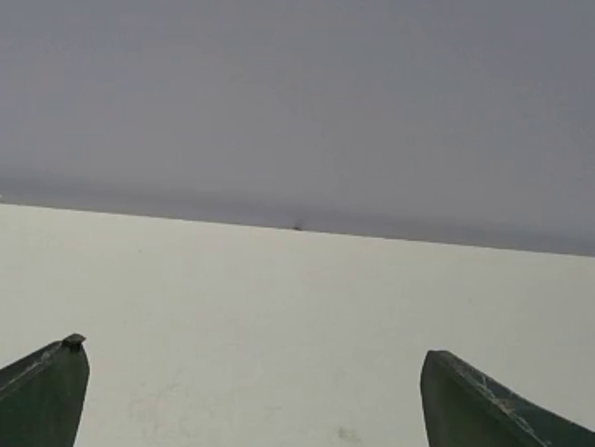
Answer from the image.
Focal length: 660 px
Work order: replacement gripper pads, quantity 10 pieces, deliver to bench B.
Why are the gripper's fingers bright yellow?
They aren't bright yellow; the gripper's fingers are dark.
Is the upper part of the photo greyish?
Yes, it's greyish.
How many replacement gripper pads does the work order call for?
The work order calls for 10 pieces.
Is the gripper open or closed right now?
The gripper is open, with a wide gap between its two fingers.
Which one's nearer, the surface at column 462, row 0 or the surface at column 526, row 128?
The surface at column 462, row 0 is nearer.
